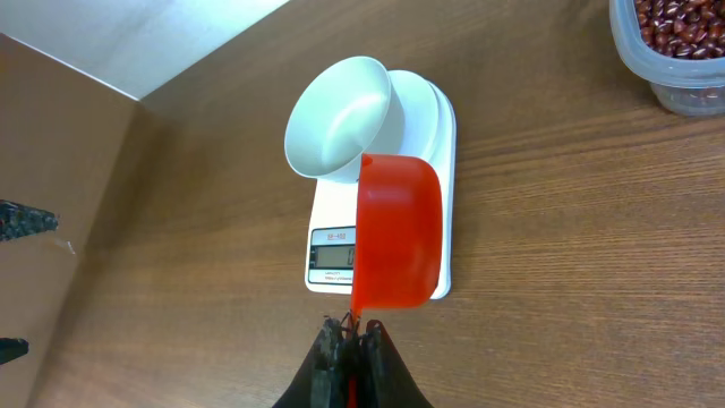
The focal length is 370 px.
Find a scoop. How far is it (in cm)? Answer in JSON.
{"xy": [399, 239], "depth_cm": 9.5}
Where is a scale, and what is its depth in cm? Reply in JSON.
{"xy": [428, 134], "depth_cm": 31.9}
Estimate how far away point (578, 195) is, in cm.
26.5
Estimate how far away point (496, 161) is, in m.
0.31
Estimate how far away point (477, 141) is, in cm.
33.0
